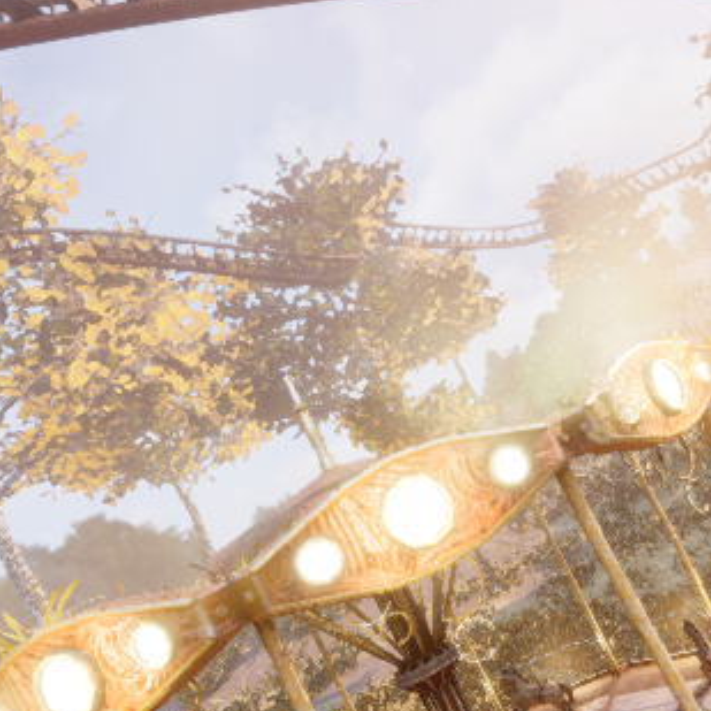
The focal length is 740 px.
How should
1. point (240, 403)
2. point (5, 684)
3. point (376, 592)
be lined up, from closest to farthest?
point (376, 592)
point (5, 684)
point (240, 403)

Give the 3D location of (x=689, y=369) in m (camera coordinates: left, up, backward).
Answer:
(-2.41, -0.10, -4.97)

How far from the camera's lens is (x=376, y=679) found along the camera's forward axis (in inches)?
741

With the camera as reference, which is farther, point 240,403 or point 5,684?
point 240,403

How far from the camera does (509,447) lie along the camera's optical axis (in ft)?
13.0

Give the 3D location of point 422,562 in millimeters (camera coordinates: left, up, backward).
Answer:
(-364, -1104, -3798)

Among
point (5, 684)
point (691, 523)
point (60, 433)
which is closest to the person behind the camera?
point (5, 684)

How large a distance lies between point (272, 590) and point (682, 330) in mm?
43137

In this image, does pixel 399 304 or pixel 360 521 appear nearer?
pixel 360 521

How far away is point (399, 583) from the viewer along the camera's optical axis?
3745mm

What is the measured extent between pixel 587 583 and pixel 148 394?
31.0 m

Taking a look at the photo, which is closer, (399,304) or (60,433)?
(399,304)

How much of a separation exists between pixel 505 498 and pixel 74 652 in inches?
93.6

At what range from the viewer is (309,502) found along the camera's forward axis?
6366mm

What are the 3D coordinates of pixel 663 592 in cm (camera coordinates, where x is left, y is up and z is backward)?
(-704, -543, -1541)

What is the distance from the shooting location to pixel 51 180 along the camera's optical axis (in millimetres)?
46228

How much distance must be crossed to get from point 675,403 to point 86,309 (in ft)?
122

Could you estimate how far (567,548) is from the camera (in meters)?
22.2

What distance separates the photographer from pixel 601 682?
992cm

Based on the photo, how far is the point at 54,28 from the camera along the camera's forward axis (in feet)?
43.2

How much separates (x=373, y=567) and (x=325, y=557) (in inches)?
10.1

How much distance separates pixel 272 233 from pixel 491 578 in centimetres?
2333

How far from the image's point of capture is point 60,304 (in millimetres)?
42592
